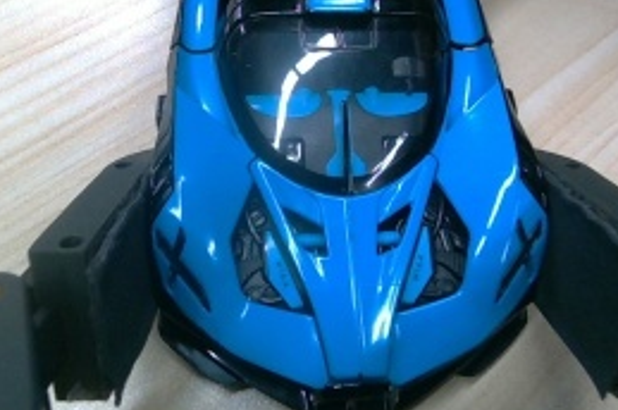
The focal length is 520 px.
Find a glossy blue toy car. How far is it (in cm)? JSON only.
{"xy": [349, 215], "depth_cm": 7.5}
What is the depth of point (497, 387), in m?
0.094
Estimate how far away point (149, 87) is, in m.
0.128
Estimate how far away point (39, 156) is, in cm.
11.9
